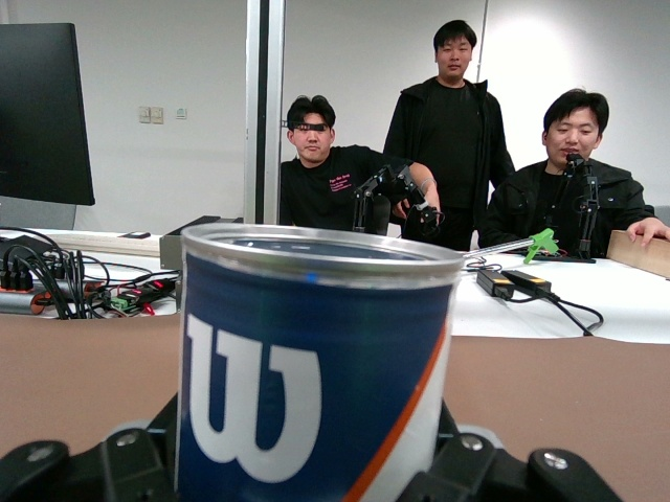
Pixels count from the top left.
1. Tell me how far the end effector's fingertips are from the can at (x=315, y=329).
The distance from the fingertips to the can at (x=315, y=329) is 9.6 cm.
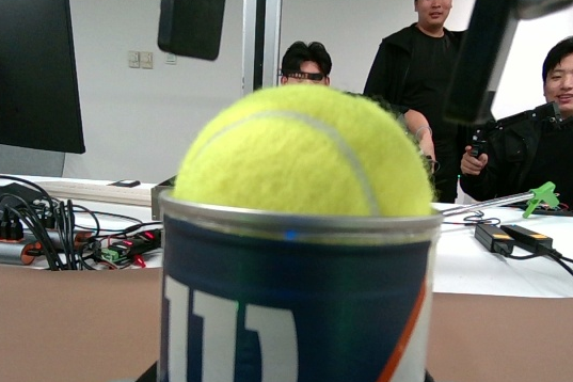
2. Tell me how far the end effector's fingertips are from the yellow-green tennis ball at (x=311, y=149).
The distance from the fingertips to the yellow-green tennis ball at (x=311, y=149) is 11.0 cm.
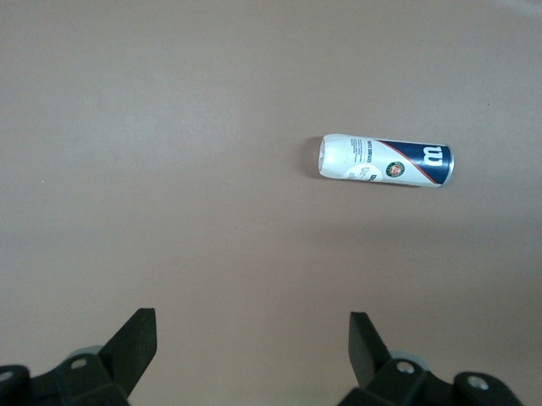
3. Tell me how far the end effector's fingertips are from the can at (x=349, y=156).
The distance from the fingertips to the can at (x=349, y=156) is 41.5 cm.
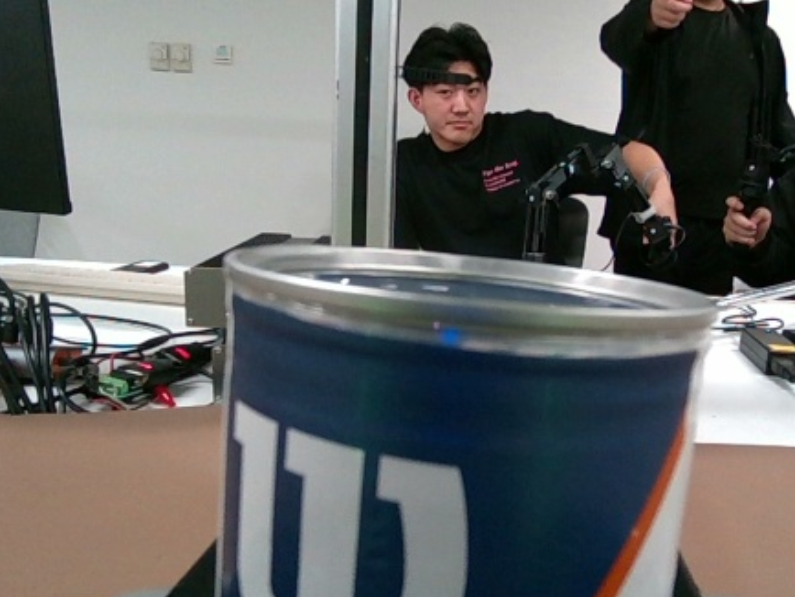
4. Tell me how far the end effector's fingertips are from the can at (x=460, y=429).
The distance from the fingertips to the can at (x=460, y=429) is 9.7 cm.
